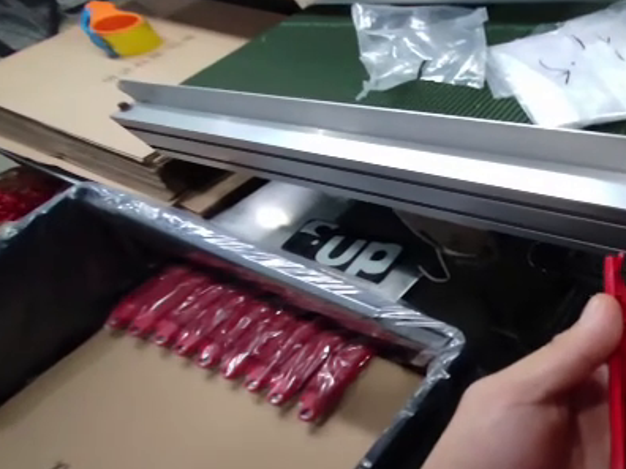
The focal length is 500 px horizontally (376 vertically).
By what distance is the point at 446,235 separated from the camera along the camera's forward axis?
46.8cm

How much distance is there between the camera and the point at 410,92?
47.6 cm

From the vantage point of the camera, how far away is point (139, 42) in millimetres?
1012

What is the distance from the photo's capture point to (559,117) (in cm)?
33.6

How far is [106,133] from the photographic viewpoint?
2.814 ft

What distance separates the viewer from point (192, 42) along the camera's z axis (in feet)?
3.310

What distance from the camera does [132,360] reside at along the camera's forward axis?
0.711 metres
